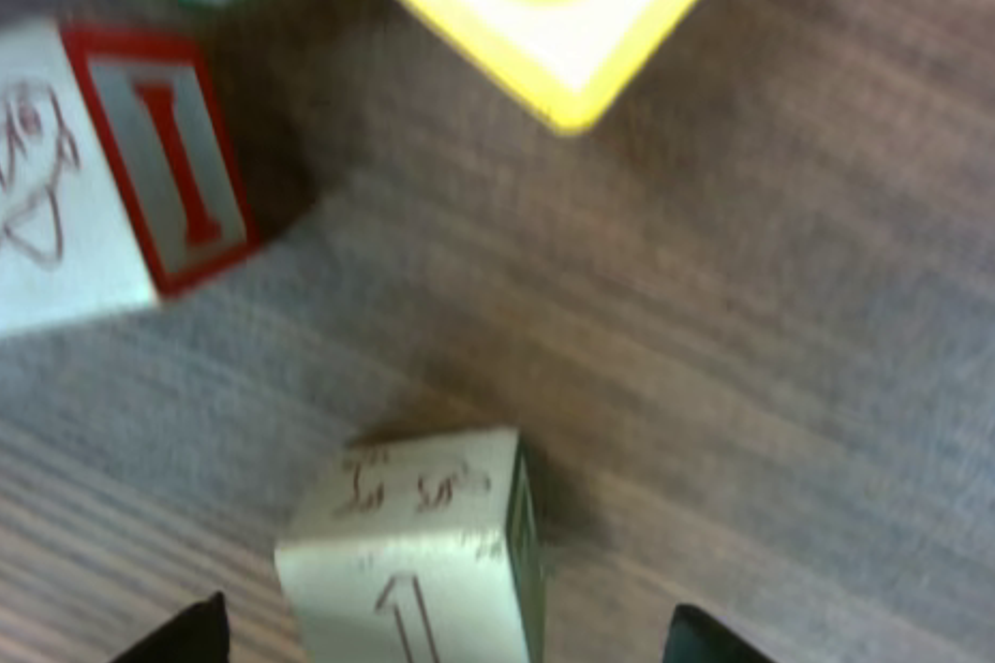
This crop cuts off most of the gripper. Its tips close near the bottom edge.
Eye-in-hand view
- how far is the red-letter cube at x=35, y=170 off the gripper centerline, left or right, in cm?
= 4.2 left
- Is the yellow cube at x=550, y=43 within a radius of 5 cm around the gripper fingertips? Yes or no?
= No.
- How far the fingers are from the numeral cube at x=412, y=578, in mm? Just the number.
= 16
